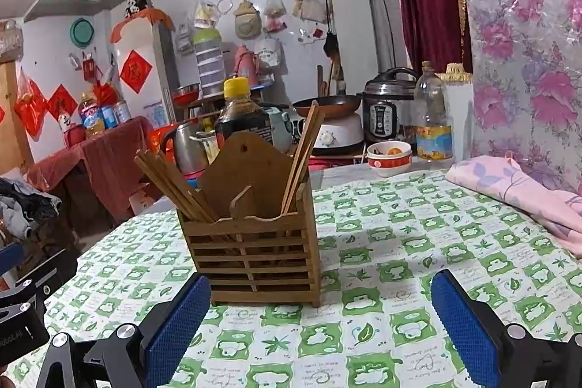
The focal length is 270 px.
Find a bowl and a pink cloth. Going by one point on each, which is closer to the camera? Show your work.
Bowl: pixel (388, 164), depth ≈ 65.6 cm
Pink cloth: pixel (501, 172), depth ≈ 44.4 cm
Comparison: 44.4 < 65.6
Closer to the camera: pink cloth
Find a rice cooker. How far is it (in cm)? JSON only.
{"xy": [388, 97], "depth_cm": 85.4}
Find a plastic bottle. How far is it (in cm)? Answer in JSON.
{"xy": [432, 121], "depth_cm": 66.9}
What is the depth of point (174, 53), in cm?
214.4
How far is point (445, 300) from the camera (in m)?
0.094
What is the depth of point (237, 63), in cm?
191.9
